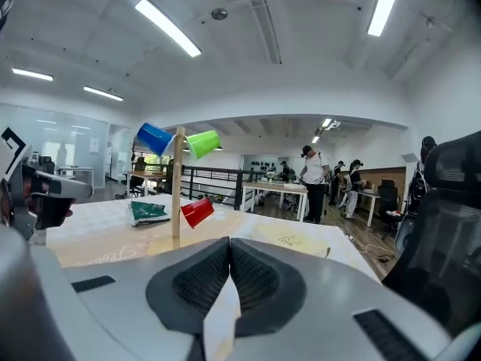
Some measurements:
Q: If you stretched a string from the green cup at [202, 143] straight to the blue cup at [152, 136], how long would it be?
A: about 12.0 cm
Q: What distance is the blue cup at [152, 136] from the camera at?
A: about 26.9 cm
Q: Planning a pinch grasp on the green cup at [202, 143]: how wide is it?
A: about 5.3 cm
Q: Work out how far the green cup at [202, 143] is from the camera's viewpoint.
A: about 31.8 cm
